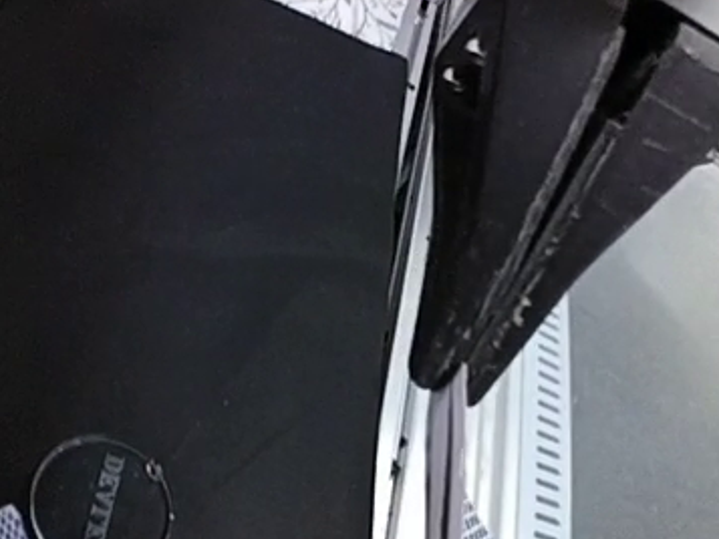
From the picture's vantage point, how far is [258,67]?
1.535ft

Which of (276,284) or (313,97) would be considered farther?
(313,97)

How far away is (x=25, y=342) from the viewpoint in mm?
284

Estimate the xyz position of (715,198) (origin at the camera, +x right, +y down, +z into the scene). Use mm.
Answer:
(420, -87, 734)

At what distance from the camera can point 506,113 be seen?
0.341ft

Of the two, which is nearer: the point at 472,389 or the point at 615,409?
the point at 472,389

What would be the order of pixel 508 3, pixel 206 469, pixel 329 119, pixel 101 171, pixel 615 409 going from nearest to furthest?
pixel 508 3 < pixel 206 469 < pixel 101 171 < pixel 615 409 < pixel 329 119

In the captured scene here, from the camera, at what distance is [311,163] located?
437 millimetres

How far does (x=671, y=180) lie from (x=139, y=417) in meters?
0.251

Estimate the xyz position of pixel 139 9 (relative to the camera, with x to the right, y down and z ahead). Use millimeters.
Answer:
(-158, -183, 448)

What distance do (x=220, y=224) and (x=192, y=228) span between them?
0.057 ft

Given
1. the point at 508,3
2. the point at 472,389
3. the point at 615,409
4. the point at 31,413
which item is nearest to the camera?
the point at 508,3

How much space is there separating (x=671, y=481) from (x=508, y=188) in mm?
398

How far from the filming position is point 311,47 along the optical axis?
51.1 cm

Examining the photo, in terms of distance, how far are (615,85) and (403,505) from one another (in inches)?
10.32

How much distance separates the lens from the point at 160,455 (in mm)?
285

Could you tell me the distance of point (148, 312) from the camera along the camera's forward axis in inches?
12.69

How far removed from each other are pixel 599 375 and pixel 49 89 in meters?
0.399

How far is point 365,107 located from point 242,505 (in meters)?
0.312

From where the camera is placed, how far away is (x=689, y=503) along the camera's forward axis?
41.5 centimetres

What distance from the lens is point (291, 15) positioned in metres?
0.525

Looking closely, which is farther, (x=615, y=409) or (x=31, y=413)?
(x=615, y=409)

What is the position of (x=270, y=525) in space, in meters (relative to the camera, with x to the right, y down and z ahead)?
(-0.041, 0.113, 0.289)
